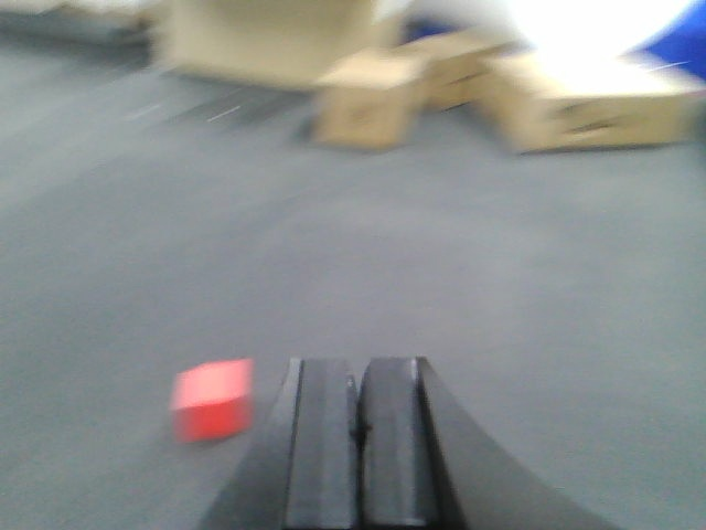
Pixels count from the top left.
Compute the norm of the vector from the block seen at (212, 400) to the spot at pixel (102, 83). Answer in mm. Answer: About 906mm
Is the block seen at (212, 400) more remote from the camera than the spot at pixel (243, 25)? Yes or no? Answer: No
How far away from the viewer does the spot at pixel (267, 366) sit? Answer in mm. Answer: About 445mm
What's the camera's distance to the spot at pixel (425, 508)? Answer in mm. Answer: About 81mm
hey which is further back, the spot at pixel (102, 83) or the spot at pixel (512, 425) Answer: The spot at pixel (102, 83)
